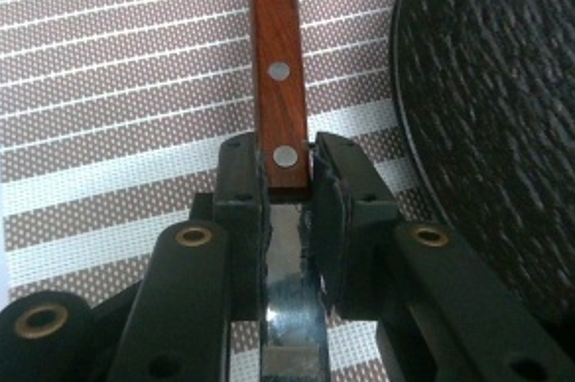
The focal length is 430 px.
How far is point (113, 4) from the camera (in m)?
0.168
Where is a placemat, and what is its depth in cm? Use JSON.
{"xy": [123, 54], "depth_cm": 15.9}
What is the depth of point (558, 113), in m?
0.143
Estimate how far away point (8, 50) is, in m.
0.159
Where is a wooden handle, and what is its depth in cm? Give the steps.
Pixel: (272, 0)
Edge pixels: (254, 68), (301, 66)
Apparent size = sqrt((301 - 254)^2 + (68 - 66)^2) = 47 px
True size: about 1.2 cm
Distance from the camera = focal length * true size / apparent size = 430 * 1.2 / 47 = 11.0 cm
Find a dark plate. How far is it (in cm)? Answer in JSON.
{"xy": [528, 20], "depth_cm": 15.4}
